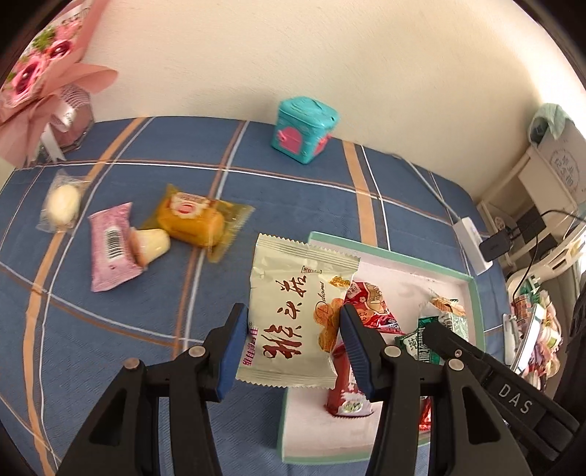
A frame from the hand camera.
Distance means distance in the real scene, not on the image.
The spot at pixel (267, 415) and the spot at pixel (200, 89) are 49.6 cm apart.
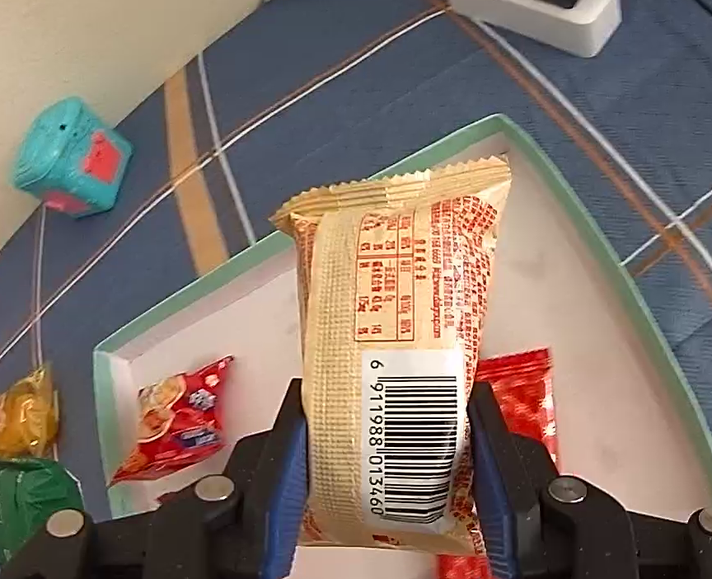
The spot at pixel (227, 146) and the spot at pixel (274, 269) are 12.3 cm apart.
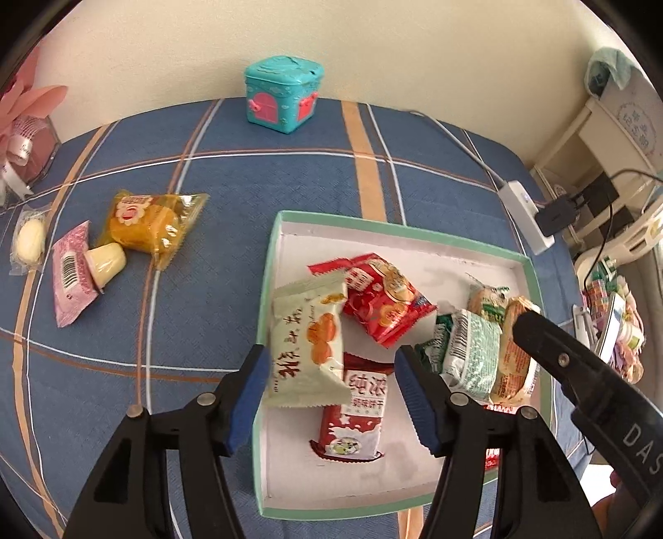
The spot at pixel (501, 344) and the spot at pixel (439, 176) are 22.7 cm apart.
